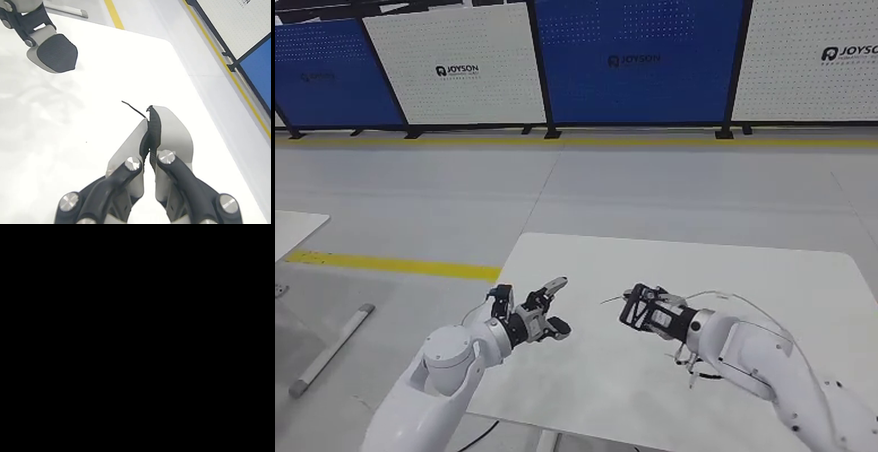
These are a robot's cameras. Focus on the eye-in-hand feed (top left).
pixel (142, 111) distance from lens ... 40 cm
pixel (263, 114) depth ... 185 cm
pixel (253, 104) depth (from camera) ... 188 cm
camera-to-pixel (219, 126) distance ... 147 cm
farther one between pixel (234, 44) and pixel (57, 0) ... pixel (234, 44)
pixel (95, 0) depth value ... 167 cm
